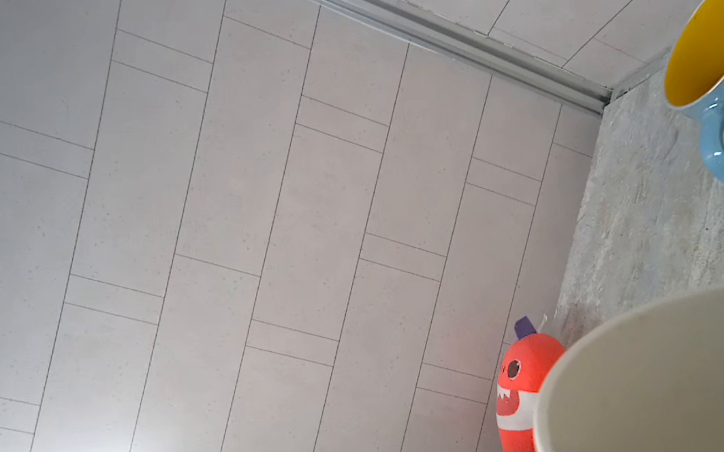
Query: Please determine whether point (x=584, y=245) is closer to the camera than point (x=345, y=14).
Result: yes
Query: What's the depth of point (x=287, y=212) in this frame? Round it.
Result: 28 inches
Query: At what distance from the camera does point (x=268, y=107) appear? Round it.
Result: 28 inches
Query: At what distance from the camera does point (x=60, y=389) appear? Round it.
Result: 26 inches
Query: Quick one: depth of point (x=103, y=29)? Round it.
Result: 28 inches
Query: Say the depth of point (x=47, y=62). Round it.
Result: 28 inches
